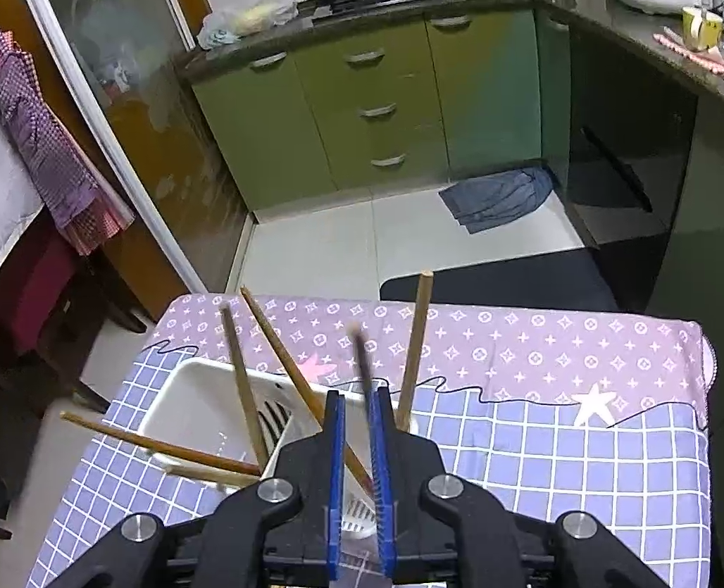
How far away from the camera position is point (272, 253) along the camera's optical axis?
1.784m

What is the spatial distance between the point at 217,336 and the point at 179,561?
435mm

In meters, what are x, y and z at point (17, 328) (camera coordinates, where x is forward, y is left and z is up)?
(1.027, 1.059, -0.102)

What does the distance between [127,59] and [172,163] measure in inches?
15.60

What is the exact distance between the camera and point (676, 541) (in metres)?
0.220

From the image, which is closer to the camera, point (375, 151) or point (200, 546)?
point (200, 546)

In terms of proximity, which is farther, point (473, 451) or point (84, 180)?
point (84, 180)

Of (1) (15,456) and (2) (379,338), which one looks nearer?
(2) (379,338)

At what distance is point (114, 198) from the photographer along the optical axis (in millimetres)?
1120

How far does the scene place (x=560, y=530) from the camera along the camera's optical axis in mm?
66

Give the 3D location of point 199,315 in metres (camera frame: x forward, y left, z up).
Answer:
(0.507, 0.199, -0.026)

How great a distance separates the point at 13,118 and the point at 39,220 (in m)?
0.417

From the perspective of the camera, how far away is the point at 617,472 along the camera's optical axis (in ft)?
0.904

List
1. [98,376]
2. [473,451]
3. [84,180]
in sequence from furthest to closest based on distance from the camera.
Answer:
[98,376], [84,180], [473,451]

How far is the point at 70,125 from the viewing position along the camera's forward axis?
3.076 ft

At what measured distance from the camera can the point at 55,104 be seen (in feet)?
2.895

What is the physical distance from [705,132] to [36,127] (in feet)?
4.978

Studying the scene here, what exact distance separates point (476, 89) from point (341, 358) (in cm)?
140.8

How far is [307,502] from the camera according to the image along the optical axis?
7.9 cm

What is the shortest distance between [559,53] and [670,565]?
4.645 ft

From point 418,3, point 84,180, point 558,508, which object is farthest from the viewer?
point 418,3

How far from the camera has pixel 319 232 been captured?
5.921ft

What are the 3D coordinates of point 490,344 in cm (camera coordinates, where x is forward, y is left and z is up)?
(38.6, -11.8, -4.6)
